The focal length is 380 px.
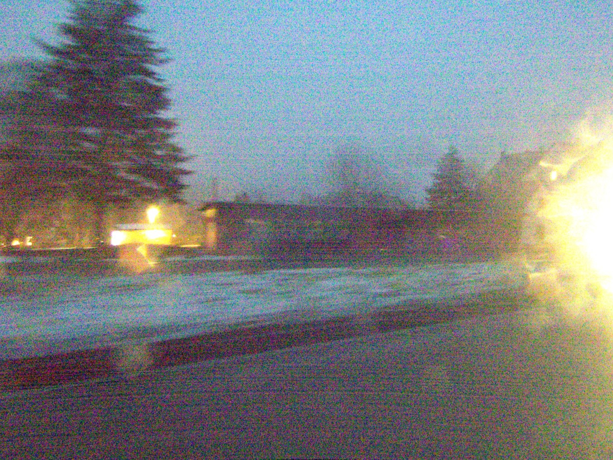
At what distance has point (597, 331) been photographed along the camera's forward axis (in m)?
5.91

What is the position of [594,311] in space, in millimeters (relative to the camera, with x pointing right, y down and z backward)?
(5724, 1563, -7413)

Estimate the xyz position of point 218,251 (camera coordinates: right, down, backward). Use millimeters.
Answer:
(-7031, 1648, -30302)

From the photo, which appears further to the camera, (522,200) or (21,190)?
(522,200)

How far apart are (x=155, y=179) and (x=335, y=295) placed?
86.0 ft

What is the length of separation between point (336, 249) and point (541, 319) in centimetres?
2752

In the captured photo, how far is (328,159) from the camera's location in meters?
46.4

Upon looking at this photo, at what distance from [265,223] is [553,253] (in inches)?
1029

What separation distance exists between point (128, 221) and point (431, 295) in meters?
50.4

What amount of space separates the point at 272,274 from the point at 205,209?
22406mm

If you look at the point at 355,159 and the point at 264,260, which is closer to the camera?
the point at 264,260

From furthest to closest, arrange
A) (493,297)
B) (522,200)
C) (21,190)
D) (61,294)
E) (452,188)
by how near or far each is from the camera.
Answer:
(452,188)
(522,200)
(21,190)
(61,294)
(493,297)

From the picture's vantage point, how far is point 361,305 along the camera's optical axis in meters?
7.26

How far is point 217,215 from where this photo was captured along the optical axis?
30988 millimetres

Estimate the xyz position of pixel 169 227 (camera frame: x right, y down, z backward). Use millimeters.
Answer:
(-19548, -374, -54108)

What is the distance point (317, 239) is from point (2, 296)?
113 feet

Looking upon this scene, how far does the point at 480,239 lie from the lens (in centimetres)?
4193

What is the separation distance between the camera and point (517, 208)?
145 ft

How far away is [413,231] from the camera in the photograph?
38.5 metres

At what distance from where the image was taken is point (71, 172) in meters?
21.9

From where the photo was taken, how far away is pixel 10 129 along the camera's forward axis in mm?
29978

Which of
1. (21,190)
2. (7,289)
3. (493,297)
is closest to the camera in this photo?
(493,297)

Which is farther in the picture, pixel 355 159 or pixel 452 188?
pixel 452 188
